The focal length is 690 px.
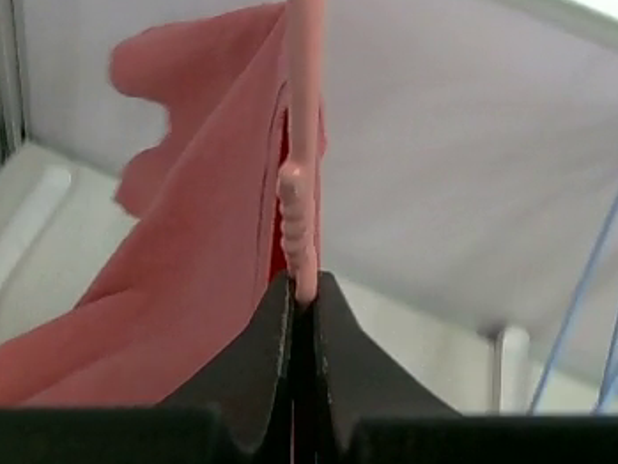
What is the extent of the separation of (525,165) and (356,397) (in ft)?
1.697

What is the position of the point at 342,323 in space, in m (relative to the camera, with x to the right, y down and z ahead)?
(0.005, 0.015, 0.113)

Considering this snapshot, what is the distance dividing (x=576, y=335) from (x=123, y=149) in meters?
0.511

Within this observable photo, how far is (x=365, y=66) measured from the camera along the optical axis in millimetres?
534

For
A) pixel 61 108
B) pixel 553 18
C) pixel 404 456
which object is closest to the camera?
pixel 404 456

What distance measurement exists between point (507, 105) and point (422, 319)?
0.300 m

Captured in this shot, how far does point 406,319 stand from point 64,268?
13.93 inches

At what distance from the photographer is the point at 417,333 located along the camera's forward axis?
0.741m

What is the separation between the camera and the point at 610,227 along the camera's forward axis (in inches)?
23.30

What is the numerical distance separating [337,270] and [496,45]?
34.2cm

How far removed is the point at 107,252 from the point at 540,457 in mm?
691

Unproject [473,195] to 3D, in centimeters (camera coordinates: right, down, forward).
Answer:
(14.5, -3.2, 61.0)

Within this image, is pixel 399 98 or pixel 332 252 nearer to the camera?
pixel 399 98

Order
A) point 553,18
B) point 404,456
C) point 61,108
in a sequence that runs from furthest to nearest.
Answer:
1. point 61,108
2. point 553,18
3. point 404,456

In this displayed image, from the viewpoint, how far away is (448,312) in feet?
2.500

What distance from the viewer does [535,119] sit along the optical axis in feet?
1.719

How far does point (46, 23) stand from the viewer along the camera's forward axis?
60.2 centimetres

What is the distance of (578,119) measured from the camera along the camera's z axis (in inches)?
20.16

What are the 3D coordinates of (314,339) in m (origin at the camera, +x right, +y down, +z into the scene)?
(0.001, 0.016, 0.107)

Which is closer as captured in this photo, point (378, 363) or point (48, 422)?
point (48, 422)

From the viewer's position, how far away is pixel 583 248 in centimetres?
62.3

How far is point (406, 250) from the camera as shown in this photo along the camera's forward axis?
70.0 centimetres

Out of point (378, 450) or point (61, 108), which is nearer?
point (378, 450)
